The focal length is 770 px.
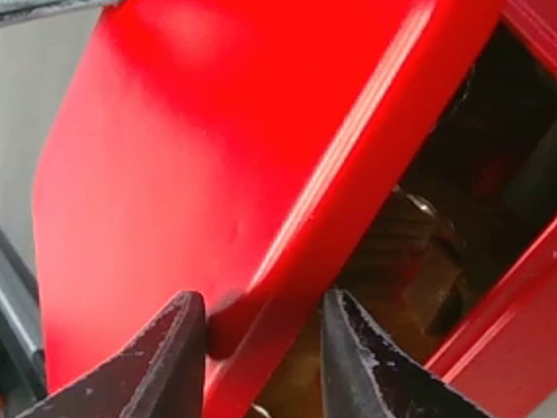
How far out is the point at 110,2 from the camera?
10.15 inches

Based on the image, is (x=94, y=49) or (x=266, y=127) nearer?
(x=266, y=127)

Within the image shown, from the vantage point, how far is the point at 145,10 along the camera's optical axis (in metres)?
0.24

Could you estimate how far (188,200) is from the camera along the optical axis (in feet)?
0.57

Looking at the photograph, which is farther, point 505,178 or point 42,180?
point 42,180

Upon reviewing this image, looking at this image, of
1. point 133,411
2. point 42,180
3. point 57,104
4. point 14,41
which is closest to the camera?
point 133,411

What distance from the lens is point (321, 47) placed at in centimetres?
14.1

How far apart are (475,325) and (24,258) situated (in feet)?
1.44

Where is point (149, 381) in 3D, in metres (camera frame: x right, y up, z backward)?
(-0.016, -0.022, -0.097)

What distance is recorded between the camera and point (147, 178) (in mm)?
202

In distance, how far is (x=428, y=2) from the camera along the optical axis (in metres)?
0.12

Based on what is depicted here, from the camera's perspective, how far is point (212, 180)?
16.7 centimetres

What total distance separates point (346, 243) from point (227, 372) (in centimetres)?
3.5

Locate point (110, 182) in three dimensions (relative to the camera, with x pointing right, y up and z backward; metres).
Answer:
(-0.050, 0.008, -0.227)

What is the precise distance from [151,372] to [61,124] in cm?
21.2

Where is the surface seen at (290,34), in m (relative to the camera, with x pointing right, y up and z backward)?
(0.002, 0.035, -0.153)

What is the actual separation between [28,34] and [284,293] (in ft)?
1.53

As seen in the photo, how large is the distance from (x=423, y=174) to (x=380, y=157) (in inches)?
2.30

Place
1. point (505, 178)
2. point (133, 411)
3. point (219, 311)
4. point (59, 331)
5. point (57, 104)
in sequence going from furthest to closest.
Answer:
point (57, 104)
point (59, 331)
point (505, 178)
point (219, 311)
point (133, 411)

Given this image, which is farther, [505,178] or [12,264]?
[12,264]

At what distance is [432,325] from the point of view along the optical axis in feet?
0.58

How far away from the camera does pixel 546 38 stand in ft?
0.46
